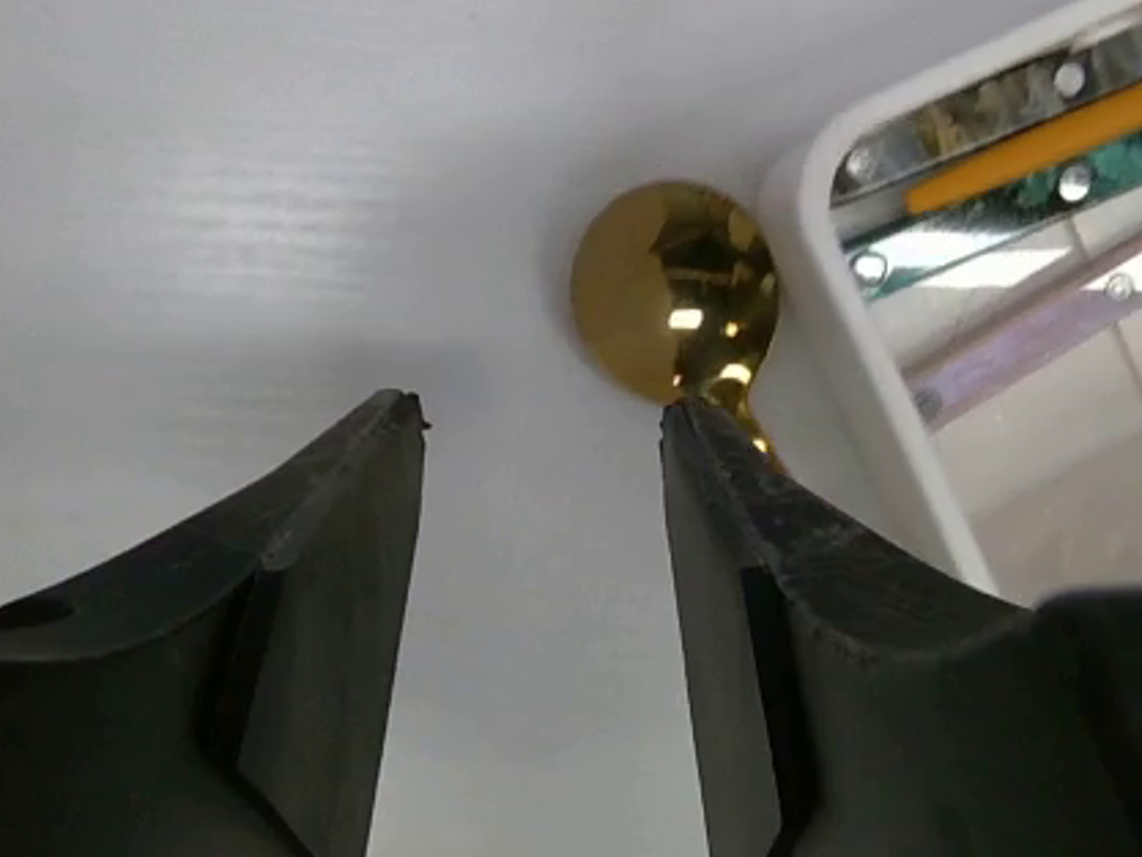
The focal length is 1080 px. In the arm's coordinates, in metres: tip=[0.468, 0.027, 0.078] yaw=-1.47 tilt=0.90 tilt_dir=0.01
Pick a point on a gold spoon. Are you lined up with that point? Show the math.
Gold spoon: at (672, 269)
Where the gripper would land if lowered straight down: (515, 378)
Offset right in the image ≈ 0.028 m
Offset up in the image ≈ 0.021 m
Image right, in the arm's axes = (cos(yaw), sin(yaw)) = (cos(-1.47), sin(-1.47)) = (0.101, -0.995)
Image up, in the arm's axes = (-sin(yaw), cos(yaw)) = (0.995, 0.101)
Move = offset right × image right + offset up × image up = 0.028 × (0.101, -0.995) + 0.021 × (0.995, 0.101) = (0.024, -0.026) m
New position = tip + move = (0.468, 0.027) + (0.024, -0.026) = (0.492, 0.001) m
Distance to move = √(0.024² + (-0.026)²) = 0.035 m
Lined up (within 0.02 m)? 0.035 ≥ 0.02, so no
